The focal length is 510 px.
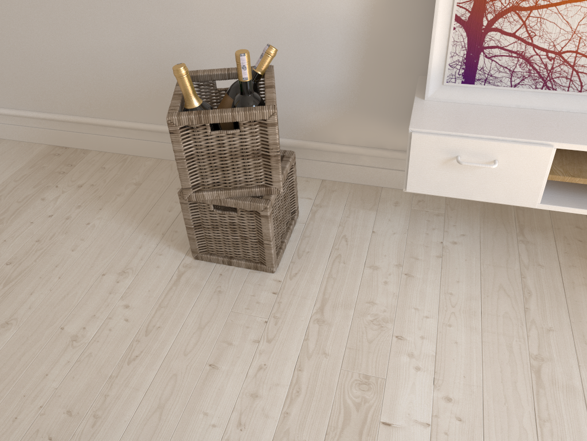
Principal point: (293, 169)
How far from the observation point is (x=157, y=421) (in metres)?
1.18

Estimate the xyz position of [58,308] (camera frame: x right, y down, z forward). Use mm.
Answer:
(-681, 402, 1464)

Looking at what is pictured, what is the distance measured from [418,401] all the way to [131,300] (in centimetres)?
83

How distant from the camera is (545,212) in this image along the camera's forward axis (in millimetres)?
1692

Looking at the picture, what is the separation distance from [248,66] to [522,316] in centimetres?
98

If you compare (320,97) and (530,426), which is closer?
(530,426)

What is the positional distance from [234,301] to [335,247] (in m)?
0.36

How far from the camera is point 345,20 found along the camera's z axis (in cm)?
154

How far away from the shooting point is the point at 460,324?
135cm

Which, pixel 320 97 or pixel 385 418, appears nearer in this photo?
pixel 385 418

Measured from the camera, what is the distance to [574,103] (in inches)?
52.8

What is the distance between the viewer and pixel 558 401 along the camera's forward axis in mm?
1165

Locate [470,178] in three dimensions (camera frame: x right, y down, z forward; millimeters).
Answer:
(473, 23, 1348)

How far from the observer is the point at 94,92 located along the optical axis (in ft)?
6.51

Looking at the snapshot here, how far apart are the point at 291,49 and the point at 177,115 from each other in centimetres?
54

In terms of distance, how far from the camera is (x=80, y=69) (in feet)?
6.36

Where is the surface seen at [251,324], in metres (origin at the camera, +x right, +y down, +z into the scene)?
(-0.11, 0.42, 1.38)

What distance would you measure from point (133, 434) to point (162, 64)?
3.91 feet

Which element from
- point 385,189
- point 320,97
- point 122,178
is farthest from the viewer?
point 122,178

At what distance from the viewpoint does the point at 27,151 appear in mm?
2178

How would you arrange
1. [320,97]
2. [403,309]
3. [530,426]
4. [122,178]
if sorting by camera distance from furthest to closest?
[122,178], [320,97], [403,309], [530,426]

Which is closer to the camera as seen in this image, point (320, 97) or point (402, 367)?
point (402, 367)

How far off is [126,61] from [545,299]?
1.58 m
